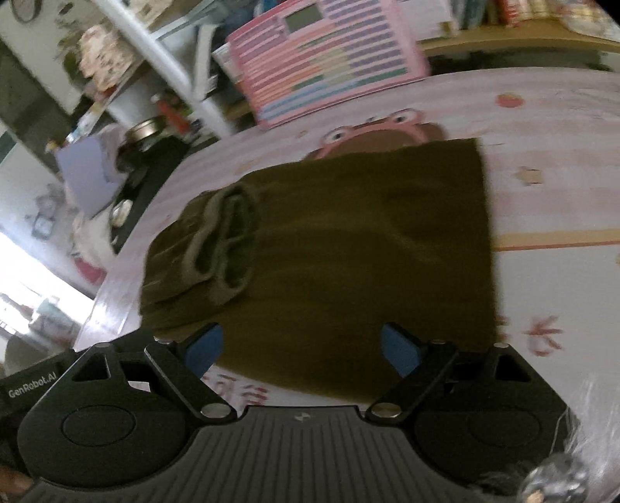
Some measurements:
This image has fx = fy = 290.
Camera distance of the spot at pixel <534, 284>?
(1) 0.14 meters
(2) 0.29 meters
1
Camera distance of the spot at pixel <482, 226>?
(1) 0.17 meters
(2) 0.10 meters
1
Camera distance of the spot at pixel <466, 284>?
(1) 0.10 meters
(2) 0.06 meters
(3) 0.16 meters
3
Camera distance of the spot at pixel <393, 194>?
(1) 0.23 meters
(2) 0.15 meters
1
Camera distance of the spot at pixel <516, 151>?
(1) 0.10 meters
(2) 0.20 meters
2
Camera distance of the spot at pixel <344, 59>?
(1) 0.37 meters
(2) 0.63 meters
1
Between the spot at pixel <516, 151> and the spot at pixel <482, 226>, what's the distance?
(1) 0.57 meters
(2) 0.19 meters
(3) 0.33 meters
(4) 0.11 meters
4
